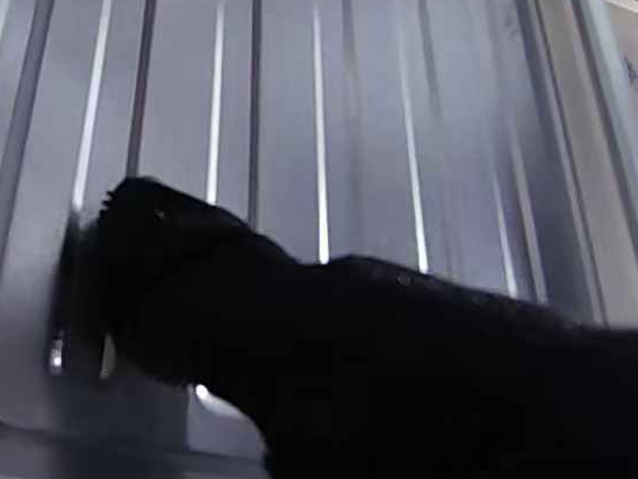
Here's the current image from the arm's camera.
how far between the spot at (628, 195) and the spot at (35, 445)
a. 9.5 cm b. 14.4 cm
b
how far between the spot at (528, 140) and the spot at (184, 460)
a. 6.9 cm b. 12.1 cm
b
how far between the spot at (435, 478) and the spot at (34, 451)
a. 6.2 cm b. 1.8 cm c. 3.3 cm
a
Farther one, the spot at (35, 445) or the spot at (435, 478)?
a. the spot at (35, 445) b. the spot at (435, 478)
a
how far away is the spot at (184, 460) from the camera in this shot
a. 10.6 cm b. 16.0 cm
a
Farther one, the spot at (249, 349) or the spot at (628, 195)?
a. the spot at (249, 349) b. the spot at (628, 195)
b
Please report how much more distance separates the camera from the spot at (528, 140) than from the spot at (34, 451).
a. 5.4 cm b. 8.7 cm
b
